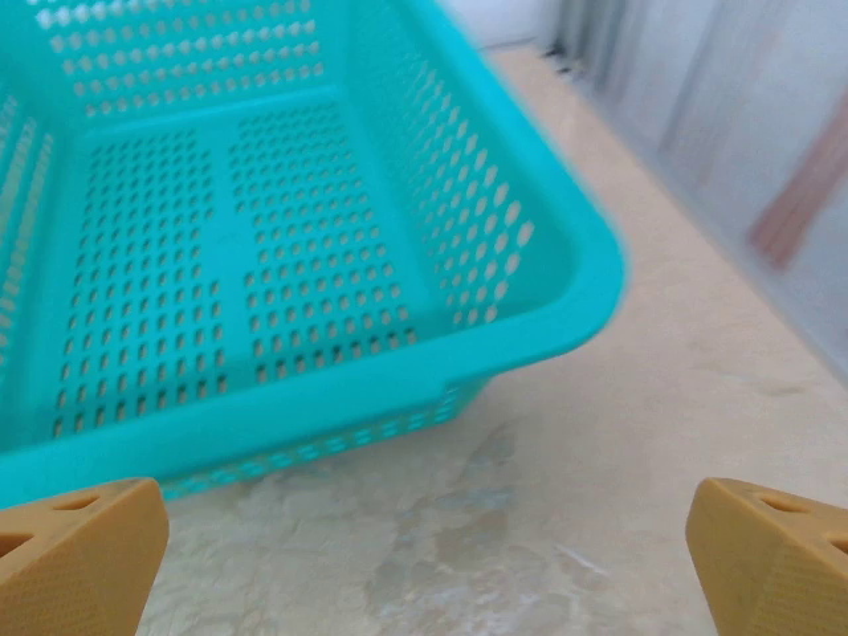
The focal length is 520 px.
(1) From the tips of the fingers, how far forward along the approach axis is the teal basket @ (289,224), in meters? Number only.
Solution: 0.22
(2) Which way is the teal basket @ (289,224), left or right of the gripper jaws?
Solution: left
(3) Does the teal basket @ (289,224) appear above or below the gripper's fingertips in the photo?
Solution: above
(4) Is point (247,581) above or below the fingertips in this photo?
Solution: below
